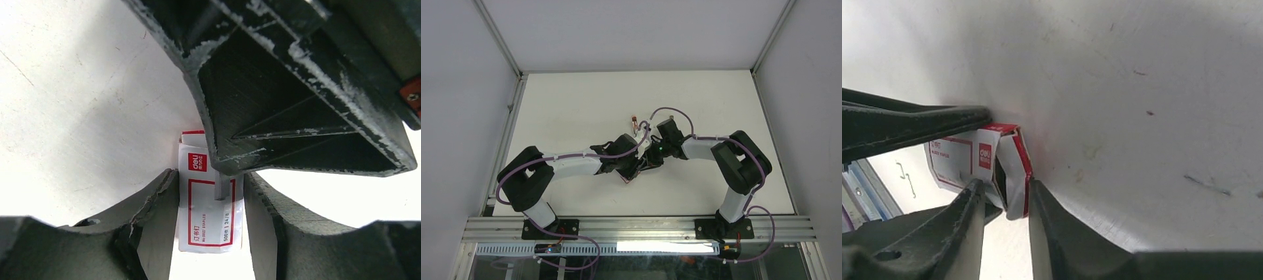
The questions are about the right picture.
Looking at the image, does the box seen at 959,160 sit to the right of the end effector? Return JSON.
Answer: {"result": false}
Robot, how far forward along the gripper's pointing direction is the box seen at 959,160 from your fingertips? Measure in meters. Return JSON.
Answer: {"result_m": 0.018}
